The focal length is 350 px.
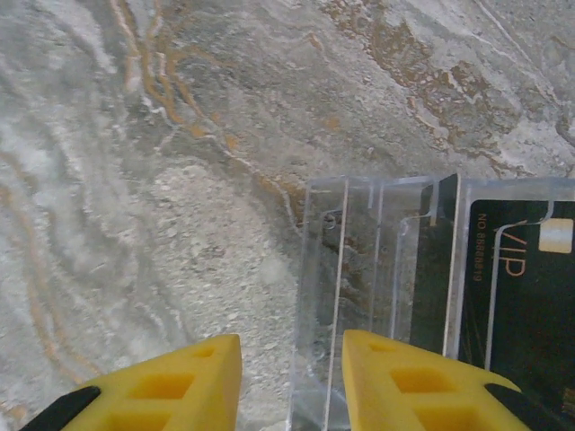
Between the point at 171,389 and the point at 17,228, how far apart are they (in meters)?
0.108

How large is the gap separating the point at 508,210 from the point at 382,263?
0.213 ft

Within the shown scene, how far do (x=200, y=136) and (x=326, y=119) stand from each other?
0.059 meters

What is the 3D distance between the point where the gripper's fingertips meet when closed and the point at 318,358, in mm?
81

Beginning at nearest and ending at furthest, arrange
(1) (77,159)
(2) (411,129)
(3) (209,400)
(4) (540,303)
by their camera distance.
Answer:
(3) (209,400) < (4) (540,303) < (1) (77,159) < (2) (411,129)

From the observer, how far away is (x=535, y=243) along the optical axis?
0.388 feet

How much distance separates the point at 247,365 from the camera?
0.159 metres

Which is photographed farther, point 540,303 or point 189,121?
point 189,121

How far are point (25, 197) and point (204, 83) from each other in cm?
8.5

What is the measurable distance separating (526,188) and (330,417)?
5.23 inches

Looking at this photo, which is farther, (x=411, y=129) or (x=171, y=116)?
(x=411, y=129)

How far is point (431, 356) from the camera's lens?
7.5 centimetres

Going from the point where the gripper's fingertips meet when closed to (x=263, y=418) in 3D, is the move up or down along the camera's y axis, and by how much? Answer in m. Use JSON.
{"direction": "down", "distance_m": 0.058}

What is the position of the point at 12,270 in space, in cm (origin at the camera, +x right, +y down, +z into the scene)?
(-10.8, 2.1, 13.5)

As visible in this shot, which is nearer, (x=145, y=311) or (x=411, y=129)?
(x=145, y=311)

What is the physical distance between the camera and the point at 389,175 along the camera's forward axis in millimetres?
175

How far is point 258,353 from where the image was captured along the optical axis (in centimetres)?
16.0

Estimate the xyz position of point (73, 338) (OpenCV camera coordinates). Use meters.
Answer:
(-0.087, 0.050, 0.141)

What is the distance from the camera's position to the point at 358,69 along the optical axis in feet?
0.557

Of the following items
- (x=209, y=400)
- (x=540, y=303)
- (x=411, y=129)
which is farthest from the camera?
(x=411, y=129)

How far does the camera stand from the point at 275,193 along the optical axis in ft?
0.527

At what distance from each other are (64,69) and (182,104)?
1.85 inches

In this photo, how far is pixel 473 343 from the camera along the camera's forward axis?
132mm

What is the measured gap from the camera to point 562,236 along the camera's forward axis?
0.113 metres

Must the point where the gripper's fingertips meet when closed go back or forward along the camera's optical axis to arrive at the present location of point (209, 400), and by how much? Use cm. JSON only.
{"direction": "back", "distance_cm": 3.1}

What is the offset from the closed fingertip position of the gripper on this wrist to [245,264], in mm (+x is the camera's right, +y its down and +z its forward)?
(-20, -14, 64)

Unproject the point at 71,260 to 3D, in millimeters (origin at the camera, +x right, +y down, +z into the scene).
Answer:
(-88, 18, 140)
